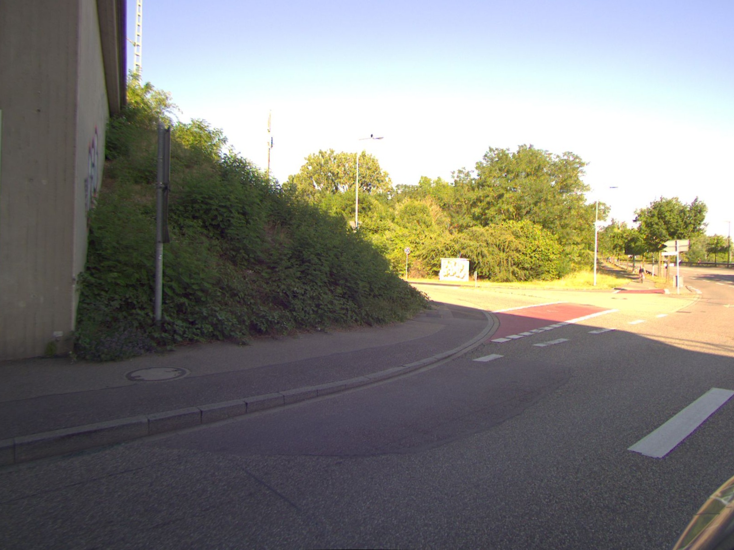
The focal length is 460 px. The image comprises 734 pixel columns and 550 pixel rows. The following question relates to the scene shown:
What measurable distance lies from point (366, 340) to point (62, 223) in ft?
16.6

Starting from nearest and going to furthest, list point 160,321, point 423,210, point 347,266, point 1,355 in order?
point 1,355 → point 160,321 → point 347,266 → point 423,210

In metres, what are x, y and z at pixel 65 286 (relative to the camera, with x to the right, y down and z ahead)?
(-4.16, 0.16, 6.22)

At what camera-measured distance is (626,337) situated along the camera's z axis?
1050cm

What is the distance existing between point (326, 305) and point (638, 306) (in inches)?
569

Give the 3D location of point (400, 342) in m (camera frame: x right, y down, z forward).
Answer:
(0.62, 1.21, 8.55)

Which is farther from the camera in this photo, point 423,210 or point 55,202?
point 423,210

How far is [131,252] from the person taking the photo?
7429 millimetres

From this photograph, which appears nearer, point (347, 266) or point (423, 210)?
point (347, 266)

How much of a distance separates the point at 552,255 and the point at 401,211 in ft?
56.4

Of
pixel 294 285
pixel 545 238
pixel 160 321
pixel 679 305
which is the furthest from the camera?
pixel 545 238

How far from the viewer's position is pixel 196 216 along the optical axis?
35.9 feet

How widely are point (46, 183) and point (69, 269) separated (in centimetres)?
114

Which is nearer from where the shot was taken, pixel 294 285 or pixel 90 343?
pixel 90 343

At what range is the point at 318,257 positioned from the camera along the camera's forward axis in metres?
11.2

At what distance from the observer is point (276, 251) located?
10.4m

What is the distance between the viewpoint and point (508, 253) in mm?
41637

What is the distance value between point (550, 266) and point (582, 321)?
3129cm

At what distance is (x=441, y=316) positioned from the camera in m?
13.4

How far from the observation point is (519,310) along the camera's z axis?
15823 mm

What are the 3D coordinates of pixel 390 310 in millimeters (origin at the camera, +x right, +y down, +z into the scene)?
(617, 900, 12011)

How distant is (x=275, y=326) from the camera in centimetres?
812

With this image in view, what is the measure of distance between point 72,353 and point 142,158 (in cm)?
866
